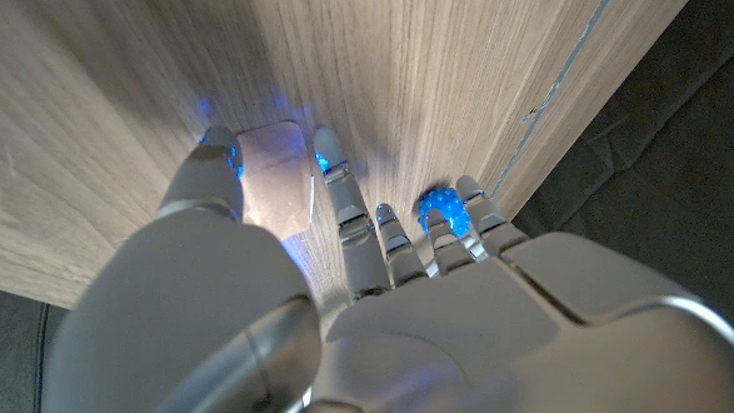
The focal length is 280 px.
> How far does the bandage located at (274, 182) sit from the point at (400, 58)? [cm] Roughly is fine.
11 cm.
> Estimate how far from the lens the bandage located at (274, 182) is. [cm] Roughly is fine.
18 cm.
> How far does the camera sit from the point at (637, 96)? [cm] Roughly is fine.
50 cm.
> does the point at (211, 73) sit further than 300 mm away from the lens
No.
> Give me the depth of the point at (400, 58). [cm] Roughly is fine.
17 cm.
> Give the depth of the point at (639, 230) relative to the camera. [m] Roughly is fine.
0.59 m.
